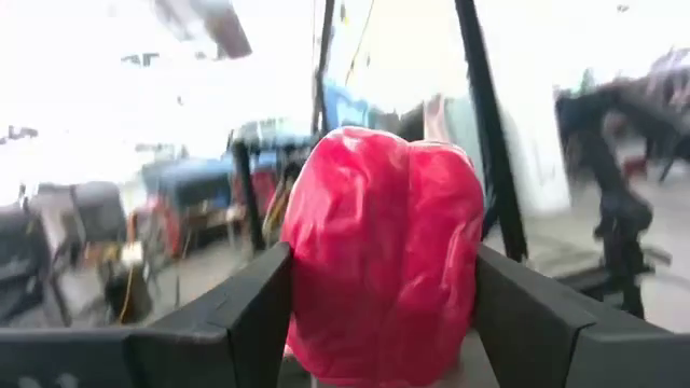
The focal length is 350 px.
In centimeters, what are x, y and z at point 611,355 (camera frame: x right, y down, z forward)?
(4.1, 2.4, 5.3)

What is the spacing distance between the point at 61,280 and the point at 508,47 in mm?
5087

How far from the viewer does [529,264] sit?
0.68 metres

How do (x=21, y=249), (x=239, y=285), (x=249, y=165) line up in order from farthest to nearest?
(x=21, y=249) → (x=249, y=165) → (x=239, y=285)

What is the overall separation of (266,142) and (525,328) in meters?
1.18

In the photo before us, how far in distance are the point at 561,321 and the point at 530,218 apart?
14.899 feet

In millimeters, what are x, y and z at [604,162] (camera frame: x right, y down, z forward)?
(488, -67, 658)

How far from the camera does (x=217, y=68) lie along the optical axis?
3756 mm

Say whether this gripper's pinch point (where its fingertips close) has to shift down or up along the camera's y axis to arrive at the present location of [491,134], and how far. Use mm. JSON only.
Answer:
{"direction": "up", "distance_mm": 138}

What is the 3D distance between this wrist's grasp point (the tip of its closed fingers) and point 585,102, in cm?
69.6

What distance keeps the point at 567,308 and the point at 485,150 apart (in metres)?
0.65

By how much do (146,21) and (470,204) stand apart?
401.8 cm

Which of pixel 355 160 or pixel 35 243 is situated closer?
pixel 355 160

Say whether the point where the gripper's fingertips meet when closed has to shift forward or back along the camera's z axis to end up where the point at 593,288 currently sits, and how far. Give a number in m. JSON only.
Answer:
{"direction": "forward", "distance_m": 0.582}

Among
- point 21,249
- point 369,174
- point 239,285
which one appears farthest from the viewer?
point 21,249

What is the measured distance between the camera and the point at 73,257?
11.302 feet

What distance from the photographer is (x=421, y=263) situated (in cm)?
9.7

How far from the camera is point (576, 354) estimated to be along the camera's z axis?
0.06 m

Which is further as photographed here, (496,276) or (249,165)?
(249,165)

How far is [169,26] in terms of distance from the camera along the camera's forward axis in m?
3.35

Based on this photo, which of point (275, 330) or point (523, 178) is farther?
point (523, 178)

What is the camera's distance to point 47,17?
2863mm

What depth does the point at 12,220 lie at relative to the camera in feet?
10.37

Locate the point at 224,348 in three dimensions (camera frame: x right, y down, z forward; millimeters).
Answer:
(-21, 26, 59)

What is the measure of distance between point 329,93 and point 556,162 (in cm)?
373.7

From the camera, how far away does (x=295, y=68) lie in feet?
12.46

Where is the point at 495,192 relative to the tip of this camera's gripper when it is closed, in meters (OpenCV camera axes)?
(0.273, -0.028, 0.561)
